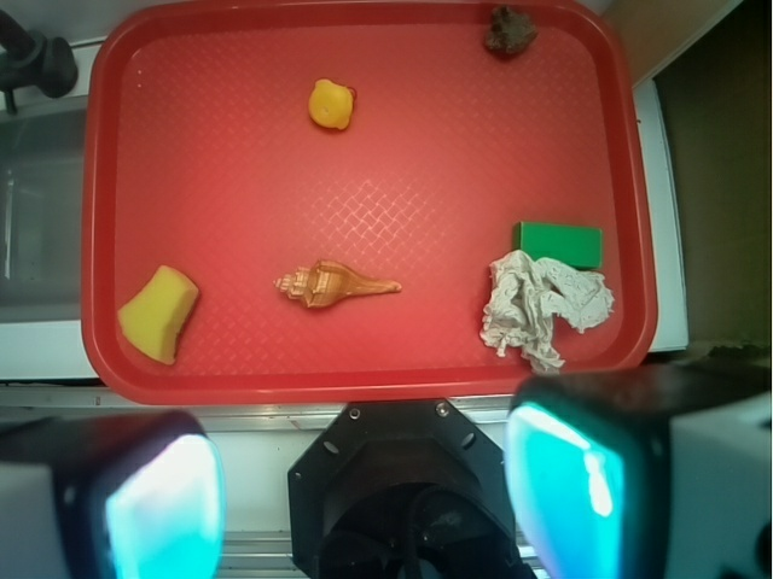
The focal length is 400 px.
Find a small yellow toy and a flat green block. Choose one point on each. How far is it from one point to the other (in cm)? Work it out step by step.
Small yellow toy: at (332, 105), depth ~ 28.4 cm
Flat green block: at (556, 245), depth ~ 28.3 cm
Gap in the image plane ~ 19.0 cm
Depth gap = 28.4 - 28.3 = 0.1 cm
Distance = sqrt(gap in the image plane**2 + depth gap**2) = sqrt(19.0**2 + 0.1**2) = 19.0 cm
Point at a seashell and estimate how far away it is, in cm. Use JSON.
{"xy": [329, 286], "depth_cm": 27.0}
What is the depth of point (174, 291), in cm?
27.1
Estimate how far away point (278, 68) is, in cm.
30.3
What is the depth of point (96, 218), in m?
0.281
